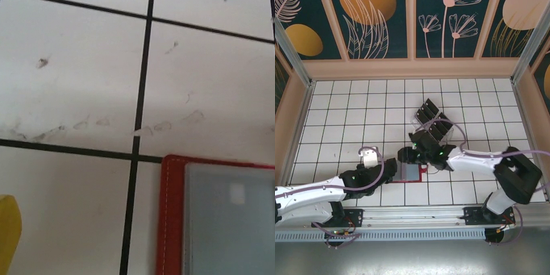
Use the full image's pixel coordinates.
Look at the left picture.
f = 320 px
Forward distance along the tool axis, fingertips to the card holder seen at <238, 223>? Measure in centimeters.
6.2
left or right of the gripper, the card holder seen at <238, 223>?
right
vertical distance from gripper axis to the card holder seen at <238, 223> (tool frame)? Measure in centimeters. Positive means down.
+7.4
